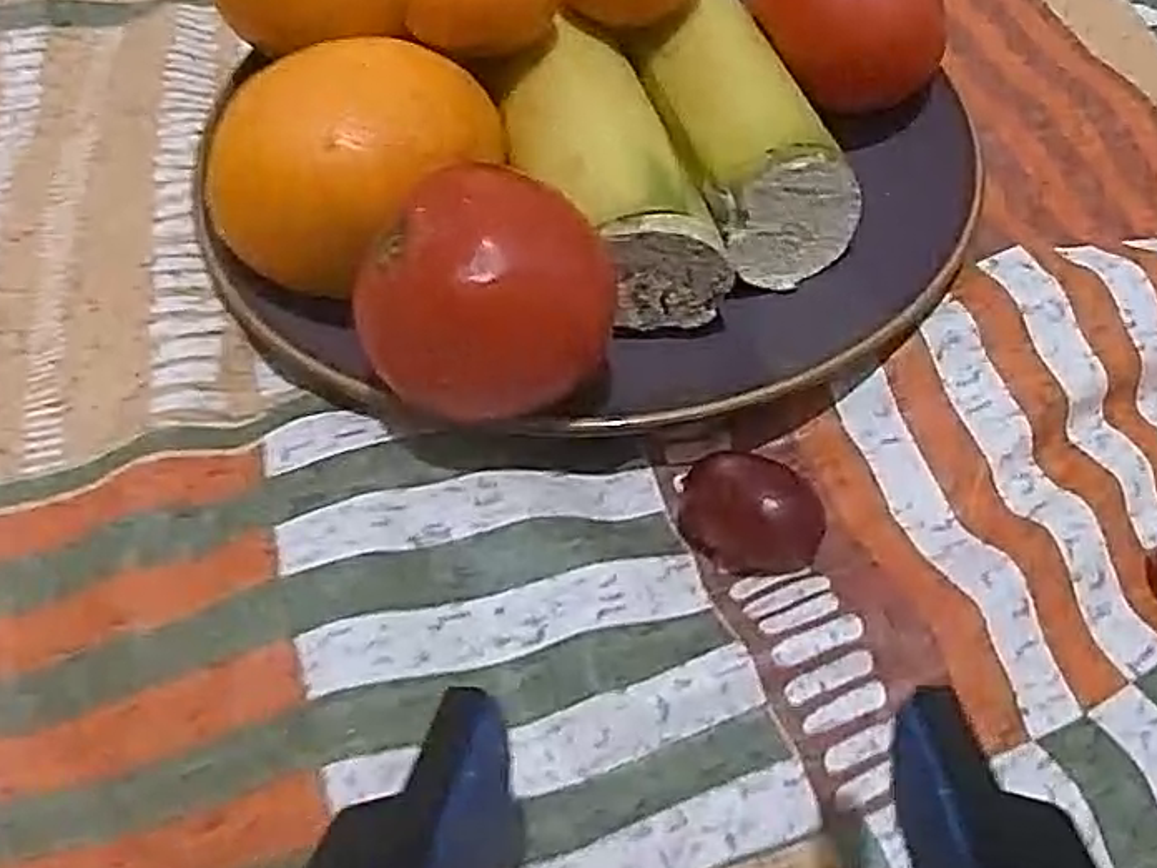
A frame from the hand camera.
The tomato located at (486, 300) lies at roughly 16.0 centimeters from the camera.
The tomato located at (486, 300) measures 4.2 centimeters across.
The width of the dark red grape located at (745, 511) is 2.7 centimeters.
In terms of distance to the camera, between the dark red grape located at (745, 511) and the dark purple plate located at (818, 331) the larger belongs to the dark purple plate.
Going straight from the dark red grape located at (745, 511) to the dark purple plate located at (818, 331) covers 4.9 centimeters.
